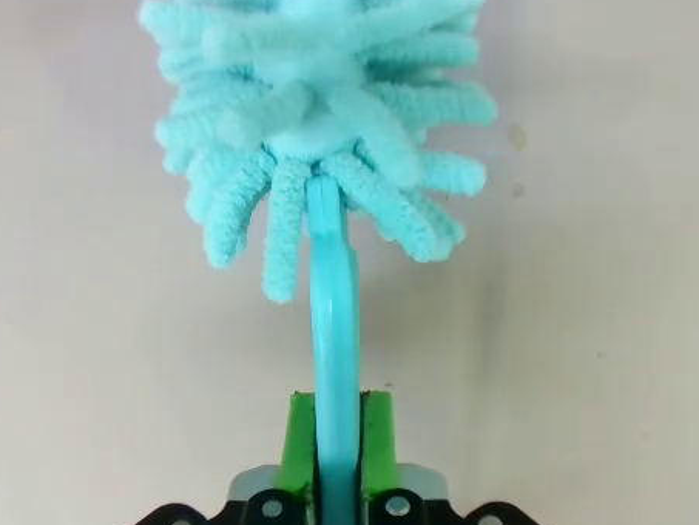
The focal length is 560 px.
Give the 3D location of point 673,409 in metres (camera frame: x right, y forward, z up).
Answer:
(0.175, 0.259, -0.077)

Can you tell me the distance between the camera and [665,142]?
0.223 meters

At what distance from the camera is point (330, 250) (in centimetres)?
10.9

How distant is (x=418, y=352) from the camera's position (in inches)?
10.03

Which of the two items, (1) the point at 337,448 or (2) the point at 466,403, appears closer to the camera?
(1) the point at 337,448

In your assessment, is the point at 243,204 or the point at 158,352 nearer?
the point at 243,204

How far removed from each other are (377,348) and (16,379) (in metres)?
0.202

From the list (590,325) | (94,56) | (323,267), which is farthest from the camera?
(590,325)

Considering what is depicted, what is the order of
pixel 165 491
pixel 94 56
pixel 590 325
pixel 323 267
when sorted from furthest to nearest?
pixel 165 491, pixel 590 325, pixel 94 56, pixel 323 267

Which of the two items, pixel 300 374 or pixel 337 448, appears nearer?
pixel 337 448

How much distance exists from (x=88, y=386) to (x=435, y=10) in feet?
0.839

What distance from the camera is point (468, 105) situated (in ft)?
0.371

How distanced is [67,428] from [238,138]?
25.3cm

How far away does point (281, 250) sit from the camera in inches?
4.47

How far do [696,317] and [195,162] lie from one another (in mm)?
250

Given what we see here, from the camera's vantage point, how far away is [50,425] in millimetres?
278

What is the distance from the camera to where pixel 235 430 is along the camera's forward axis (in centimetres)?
27.1

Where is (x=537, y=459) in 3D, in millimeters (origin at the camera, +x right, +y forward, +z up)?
(99, 269, -102)

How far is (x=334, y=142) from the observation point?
10.3cm

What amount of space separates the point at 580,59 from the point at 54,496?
374 millimetres

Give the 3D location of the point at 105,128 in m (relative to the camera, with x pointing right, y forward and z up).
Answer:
(-0.110, 0.232, 0.061)

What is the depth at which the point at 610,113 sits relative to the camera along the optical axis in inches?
8.71

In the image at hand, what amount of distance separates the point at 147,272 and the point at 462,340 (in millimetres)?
150
